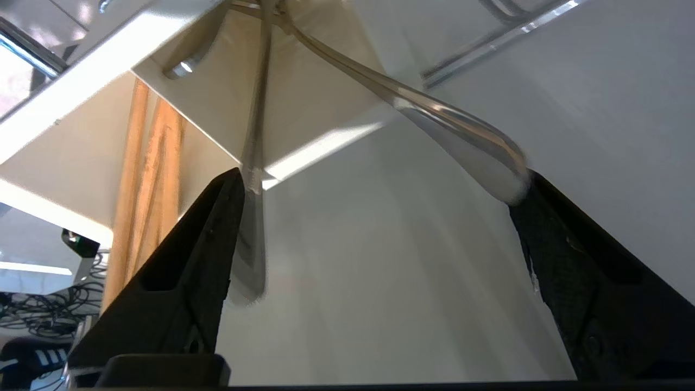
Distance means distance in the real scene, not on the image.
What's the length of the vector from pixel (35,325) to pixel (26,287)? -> It's about 59.9 cm.
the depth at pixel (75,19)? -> Looks like 57.0 cm.
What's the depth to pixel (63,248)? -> I'd say 62.6 cm.
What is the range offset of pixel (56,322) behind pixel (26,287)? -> It's 43.8 cm farther away.
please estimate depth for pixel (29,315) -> Estimated at 105.1 cm.
